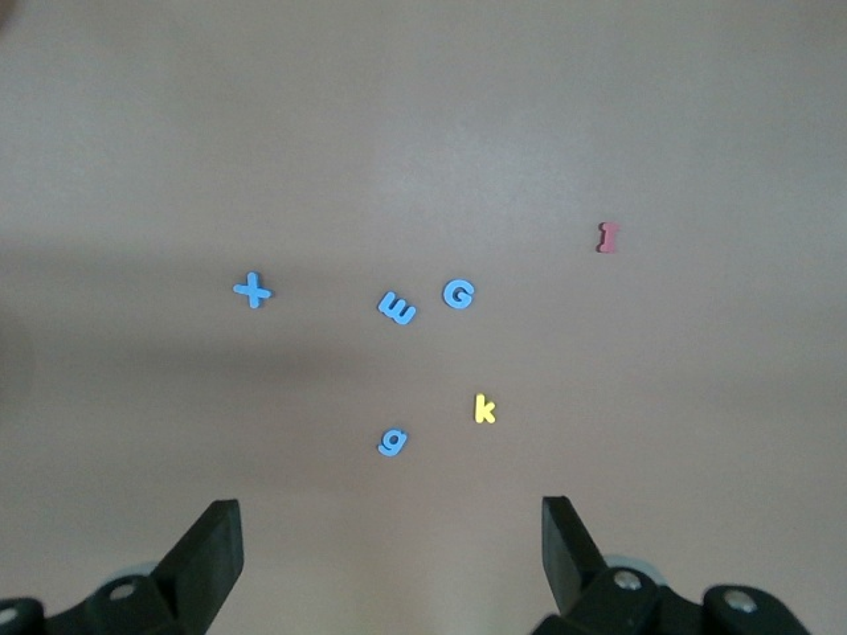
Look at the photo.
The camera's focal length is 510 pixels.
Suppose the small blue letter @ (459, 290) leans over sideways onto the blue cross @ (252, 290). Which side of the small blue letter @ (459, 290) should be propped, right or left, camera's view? Left.
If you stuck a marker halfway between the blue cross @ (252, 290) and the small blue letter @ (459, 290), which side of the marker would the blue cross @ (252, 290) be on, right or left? Left.
